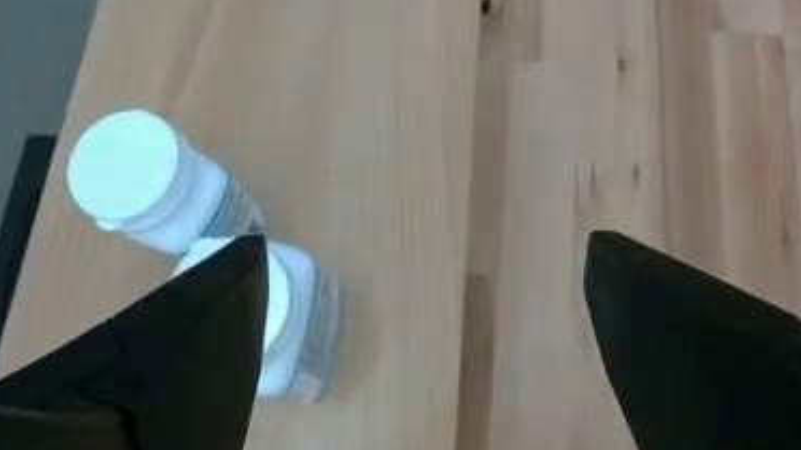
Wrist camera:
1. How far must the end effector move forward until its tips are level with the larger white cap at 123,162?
About 11.2cm, forward only.
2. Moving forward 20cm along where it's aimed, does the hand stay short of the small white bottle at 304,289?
no
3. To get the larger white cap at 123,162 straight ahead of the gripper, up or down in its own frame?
Shift down.
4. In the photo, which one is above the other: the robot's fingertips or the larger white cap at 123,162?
The larger white cap at 123,162 appears above the robot's fingertips in the photo.
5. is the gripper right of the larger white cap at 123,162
yes
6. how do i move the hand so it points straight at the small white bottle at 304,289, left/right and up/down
Roughly 2.9cm to the left and 6.4cm down.
